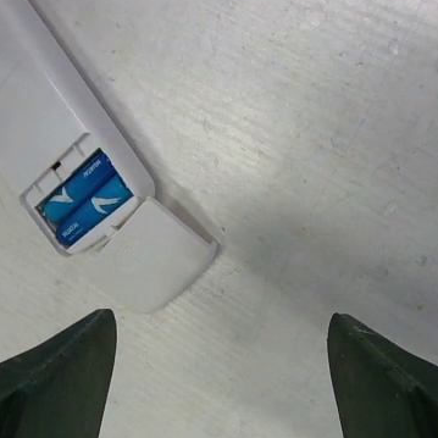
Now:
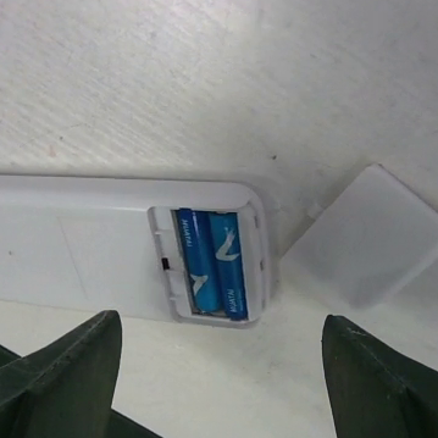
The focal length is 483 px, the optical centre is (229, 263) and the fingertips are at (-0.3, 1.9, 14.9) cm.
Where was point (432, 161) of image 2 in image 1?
[342, 223]
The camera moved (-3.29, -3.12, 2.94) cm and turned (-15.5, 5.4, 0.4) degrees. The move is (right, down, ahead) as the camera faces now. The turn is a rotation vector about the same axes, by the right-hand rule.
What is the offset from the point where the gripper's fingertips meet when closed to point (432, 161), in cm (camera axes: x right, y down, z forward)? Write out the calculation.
Match in image 1: (342, 223)
Lens distortion: small
With the camera's turn undone = (342, 223) rotated by (15.5, -5.4, -0.4) degrees = (299, 86)
Disparity in x = 299 - 432 = -133 px
Pixels from centre = 299 - 229 = 70 px
Depth = (focal length * move right - pixels from centre * move ahead) / disparity = (483 * (-3.29) - 70 * 2.94) / (-133) = (-1589.07 - 205.8) / (-133) = -1794.87 / (-133) = 13.5 cm
Right of the camera = (x - centre x) * depth / focal length = (432 - 229) * 13.5 / 483 = 5.7 cm
Down from the camera = (y - centre y) * depth / focal length = (161 - 263) * 13.5 / 483 = -2.9 cm
Offset = (right, down, depth) - fingertips = (5.7, -2.9, 13.5) - (-0.3, 1.9, 14.9) = (6.0, -4.8, -1.4) cm
Between the fingers? no
